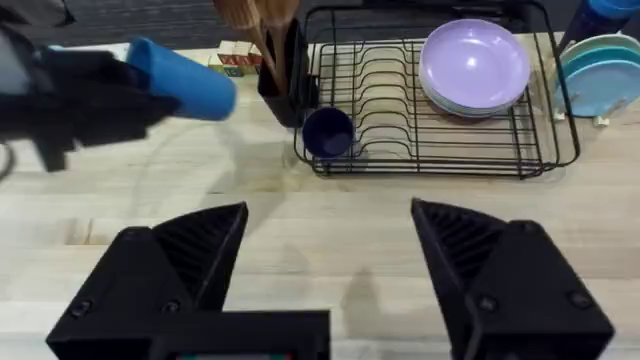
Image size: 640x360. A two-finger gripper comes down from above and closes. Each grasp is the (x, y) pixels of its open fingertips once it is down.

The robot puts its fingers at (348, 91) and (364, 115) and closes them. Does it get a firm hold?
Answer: No

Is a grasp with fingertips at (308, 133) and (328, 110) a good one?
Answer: No

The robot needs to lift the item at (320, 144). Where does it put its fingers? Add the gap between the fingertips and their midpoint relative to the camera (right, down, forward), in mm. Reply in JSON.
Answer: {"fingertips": [[300, 133], [357, 125]], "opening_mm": 86, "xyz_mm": [6, -67, 543]}

